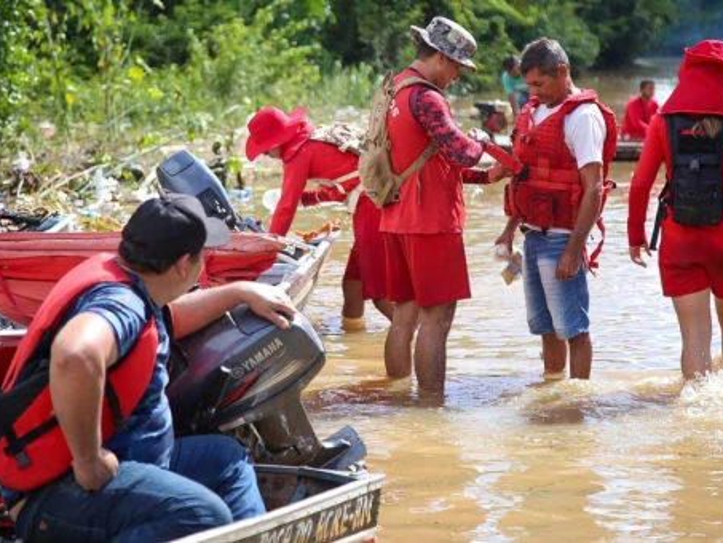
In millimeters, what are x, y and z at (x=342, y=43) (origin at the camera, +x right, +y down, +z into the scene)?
(-451, -5355, 36204)

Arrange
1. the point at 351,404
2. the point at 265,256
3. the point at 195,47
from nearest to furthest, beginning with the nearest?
the point at 265,256
the point at 351,404
the point at 195,47

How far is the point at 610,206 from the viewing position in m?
16.1

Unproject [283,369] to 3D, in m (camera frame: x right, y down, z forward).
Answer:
(-0.25, 0.32, 4.97)

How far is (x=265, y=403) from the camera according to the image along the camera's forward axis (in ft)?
16.5

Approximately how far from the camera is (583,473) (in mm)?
6463

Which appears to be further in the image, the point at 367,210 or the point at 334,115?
the point at 334,115

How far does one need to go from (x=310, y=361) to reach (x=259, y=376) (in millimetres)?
180

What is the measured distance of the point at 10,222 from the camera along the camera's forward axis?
8588 millimetres

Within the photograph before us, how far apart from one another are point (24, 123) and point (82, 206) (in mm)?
1652

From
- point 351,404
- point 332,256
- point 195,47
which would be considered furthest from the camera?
point 195,47

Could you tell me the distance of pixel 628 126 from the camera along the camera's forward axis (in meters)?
21.4

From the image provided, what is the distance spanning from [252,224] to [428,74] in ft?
5.72

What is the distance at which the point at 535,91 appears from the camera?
747 centimetres

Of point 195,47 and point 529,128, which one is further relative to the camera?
point 195,47

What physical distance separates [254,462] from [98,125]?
12.5 m

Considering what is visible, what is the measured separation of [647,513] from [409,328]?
2326 mm

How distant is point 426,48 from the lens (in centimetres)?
726

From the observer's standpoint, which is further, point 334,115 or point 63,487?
point 334,115

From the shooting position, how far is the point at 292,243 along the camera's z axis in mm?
7450

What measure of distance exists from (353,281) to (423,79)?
2.60 metres

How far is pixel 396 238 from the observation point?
7.68m

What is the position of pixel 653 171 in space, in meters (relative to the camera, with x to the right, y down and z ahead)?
(1.37, -0.47, 7.19)
